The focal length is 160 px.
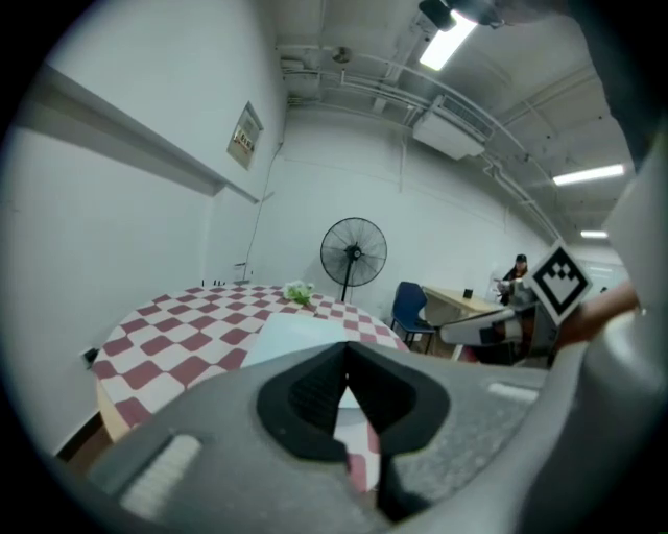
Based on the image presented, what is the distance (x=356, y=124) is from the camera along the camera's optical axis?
1.751 meters

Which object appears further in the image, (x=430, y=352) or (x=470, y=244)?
(x=470, y=244)

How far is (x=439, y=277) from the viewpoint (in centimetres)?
218.9

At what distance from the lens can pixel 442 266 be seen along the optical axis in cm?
216.8

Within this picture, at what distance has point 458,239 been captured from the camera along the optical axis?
2153mm

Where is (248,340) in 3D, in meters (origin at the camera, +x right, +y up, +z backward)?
(-0.264, -0.216, -0.387)

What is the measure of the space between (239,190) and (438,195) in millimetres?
2555

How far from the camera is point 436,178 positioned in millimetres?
1993

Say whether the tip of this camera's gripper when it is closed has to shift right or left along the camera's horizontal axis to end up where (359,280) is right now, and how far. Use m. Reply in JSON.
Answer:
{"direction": "right", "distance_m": 0.191}

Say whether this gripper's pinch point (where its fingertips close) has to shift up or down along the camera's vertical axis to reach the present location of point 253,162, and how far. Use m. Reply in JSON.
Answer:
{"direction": "up", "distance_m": 1.098}

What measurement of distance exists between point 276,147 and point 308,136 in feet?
1.470

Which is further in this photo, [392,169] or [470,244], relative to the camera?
[470,244]

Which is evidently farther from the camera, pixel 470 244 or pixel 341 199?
pixel 470 244

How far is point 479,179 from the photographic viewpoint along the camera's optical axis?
208.9 cm

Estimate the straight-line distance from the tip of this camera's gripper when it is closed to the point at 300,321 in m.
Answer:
0.386

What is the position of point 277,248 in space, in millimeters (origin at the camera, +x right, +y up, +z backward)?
(-797, 199, -1860)

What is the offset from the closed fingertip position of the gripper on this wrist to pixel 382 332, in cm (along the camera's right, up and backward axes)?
(15.9, -22.4, -50.1)

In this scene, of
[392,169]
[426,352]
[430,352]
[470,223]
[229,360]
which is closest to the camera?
[229,360]

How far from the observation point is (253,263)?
182.4 centimetres

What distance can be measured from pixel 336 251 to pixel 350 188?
0.860 metres

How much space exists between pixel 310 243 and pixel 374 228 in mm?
783

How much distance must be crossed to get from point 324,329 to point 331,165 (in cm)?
199.9

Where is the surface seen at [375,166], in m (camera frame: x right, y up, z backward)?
(0.441, 1.307, -1.872)

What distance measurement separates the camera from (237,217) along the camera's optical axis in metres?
1.396

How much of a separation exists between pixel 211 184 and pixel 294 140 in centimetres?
127.5

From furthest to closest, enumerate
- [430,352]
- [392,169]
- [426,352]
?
[392,169]
[430,352]
[426,352]

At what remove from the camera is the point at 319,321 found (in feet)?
1.553
